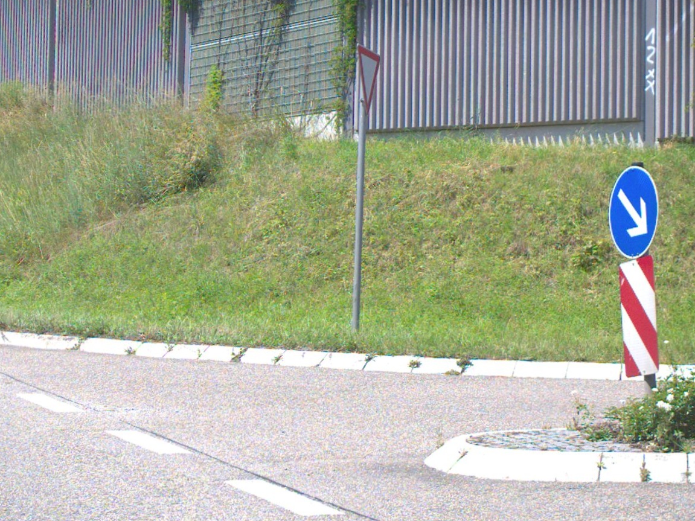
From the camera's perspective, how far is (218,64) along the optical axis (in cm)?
3685

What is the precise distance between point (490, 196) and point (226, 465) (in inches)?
629

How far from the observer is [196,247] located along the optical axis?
29.5 m

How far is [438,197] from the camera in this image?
28.8 metres

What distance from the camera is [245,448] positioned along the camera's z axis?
13.8 m

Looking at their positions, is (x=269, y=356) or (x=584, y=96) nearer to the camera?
(x=269, y=356)

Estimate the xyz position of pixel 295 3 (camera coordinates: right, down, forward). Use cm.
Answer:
(-87, -429, 3487)

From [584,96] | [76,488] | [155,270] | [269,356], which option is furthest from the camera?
[584,96]

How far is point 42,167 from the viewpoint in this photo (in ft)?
112

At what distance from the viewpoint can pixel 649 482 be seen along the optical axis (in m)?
11.8

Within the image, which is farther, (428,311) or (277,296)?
(277,296)

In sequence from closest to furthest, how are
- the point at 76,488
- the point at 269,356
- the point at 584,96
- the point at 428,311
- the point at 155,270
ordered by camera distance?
the point at 76,488
the point at 269,356
the point at 428,311
the point at 155,270
the point at 584,96

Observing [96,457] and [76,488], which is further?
[96,457]

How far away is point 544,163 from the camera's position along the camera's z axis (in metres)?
29.1

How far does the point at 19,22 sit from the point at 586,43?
52.5 feet

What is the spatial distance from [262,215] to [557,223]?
15.4ft

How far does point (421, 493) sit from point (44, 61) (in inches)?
1251

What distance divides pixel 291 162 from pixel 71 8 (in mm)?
11495

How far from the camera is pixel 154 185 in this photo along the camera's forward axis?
32.4 m

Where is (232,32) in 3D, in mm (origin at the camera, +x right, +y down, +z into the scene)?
(-2028, -3993, 36497)

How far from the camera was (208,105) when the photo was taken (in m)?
33.5

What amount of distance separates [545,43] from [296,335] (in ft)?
37.9

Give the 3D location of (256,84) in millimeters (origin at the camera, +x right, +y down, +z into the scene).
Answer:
(-1572, -3029, 35723)
